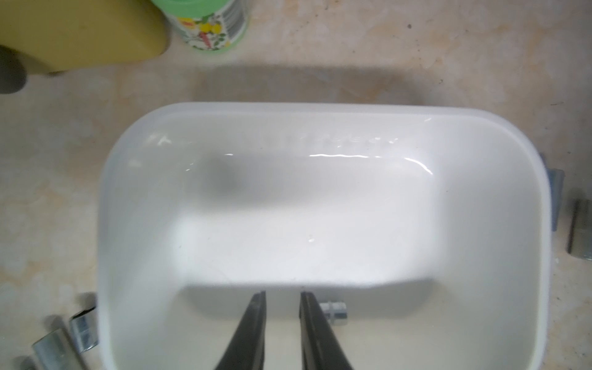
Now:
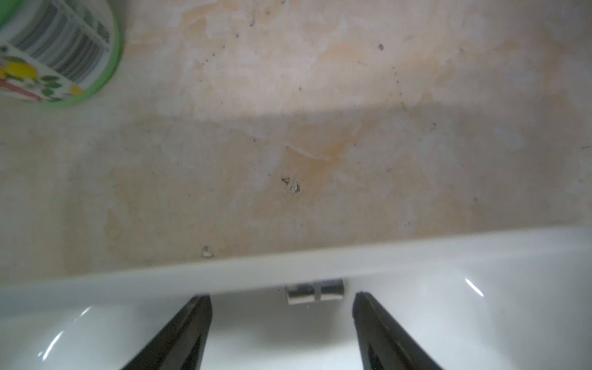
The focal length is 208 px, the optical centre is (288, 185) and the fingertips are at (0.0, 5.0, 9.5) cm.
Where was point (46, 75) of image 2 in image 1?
[222, 33]
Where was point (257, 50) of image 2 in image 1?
[328, 25]
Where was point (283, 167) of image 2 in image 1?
[339, 100]
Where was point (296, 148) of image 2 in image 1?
[347, 89]
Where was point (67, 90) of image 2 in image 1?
[224, 43]
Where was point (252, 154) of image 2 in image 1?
[321, 91]
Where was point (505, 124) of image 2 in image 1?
[493, 84]
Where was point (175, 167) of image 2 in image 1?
[275, 95]
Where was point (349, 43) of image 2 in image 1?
[388, 22]
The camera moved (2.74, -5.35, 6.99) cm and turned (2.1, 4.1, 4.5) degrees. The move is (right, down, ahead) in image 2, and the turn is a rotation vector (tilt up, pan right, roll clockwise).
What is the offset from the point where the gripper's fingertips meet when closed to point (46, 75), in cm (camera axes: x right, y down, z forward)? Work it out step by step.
In image 1: (222, 33)
Lens distortion: small
Without the rotation = (222, 33) rotated by (-2.1, -4.1, -4.5) degrees = (196, 47)
Parallax in x = 196 - 46 = 150 px
Pixels from centre = 196 - 288 = -92 px
Depth = (focal length * move right - pixels from centre * move ahead) / parallax = (208 * 2.74 - (-92) * 6.99) / 150 = (569.92 - (-643.08)) / 150 = 1213 / 150 = 8.1 cm
Right of the camera ~ -9.5 cm
Down from the camera ~ -4.0 cm
From the fingertips = (right, down, depth) - fingertips = (-9.5, -4.0, 8.1) - (0.0, 5.0, 9.5) = (-9.5, -9.0, -1.4) cm
Between the fingers? no
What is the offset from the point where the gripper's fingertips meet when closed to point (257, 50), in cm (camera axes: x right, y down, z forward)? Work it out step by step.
In image 1: (328, 25)
Lens distortion: small
Without the rotation = (328, 25) rotated by (-2.1, -4.1, -4.5) degrees = (300, 36)
Parallax in x = 300 - 257 = 43 px
Pixels from centre = 300 - 288 = 12 px
Depth = (focal length * move right - pixels from centre * move ahead) / parallax = (208 * 2.74 - 12 * 6.99) / 43 = (569.92 - 83.88) / 43 = 486.04 / 43 = 11.3 cm
Right of the camera ~ -1.7 cm
Down from the camera ~ -6.9 cm
From the fingertips = (right, down, depth) - fingertips = (-1.7, -6.9, 11.3) - (0.0, 5.0, 9.5) = (-1.7, -11.9, 1.8) cm
Between the fingers? no
